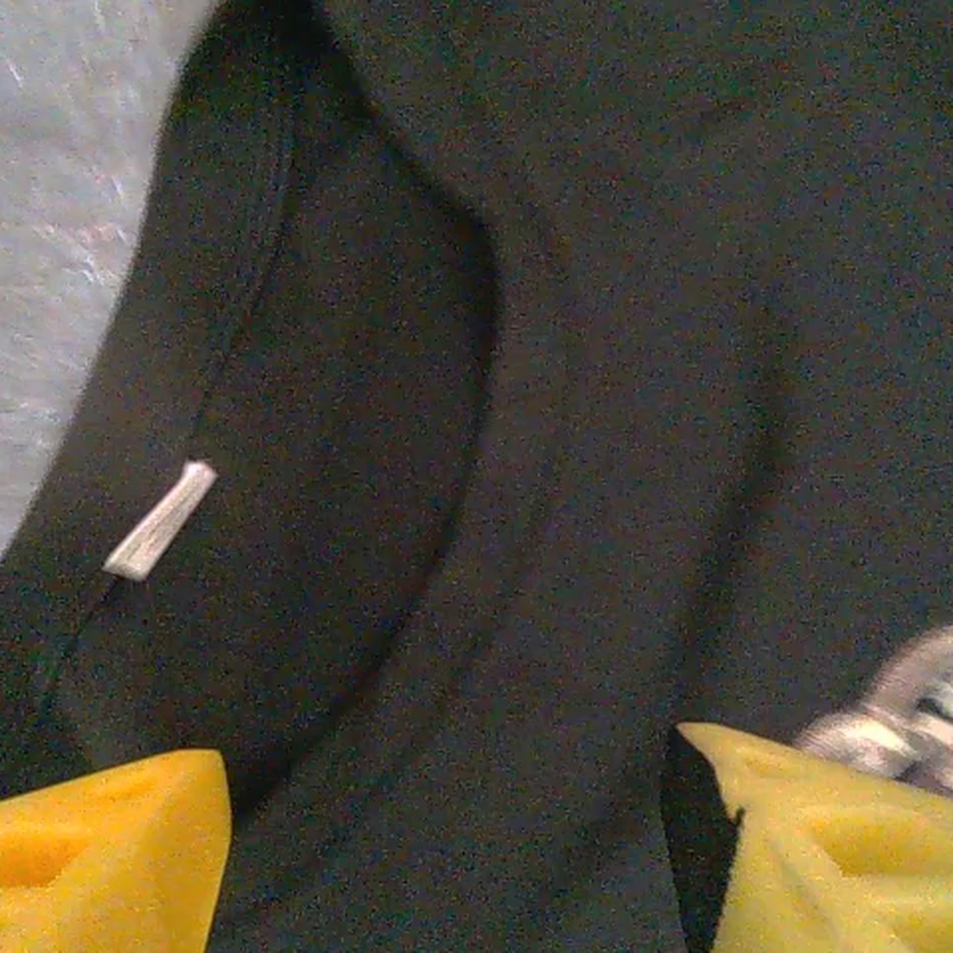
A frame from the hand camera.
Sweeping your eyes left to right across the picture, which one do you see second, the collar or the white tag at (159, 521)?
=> The collar
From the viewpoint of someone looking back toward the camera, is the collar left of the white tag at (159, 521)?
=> Yes
